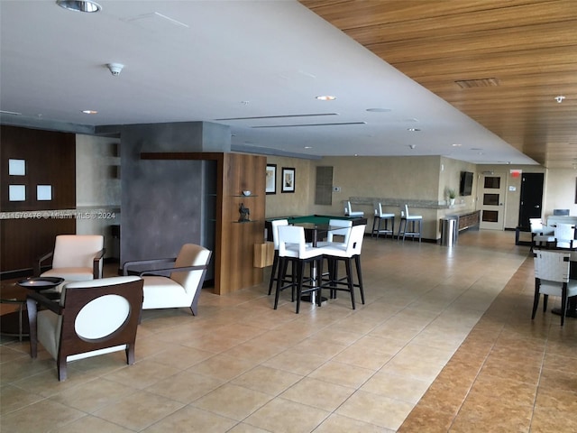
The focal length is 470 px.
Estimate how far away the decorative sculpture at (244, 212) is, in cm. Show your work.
Endpoints: (242, 202), (243, 222)
Real span ≈ 27.7 cm
Apparent span = √((243 − 242)² + (222 − 202)²) = 20 px
Distance from the camera = focal length × real span ÷ apparent span = 470 × 27.7 ÷ 20 = 651.0 cm
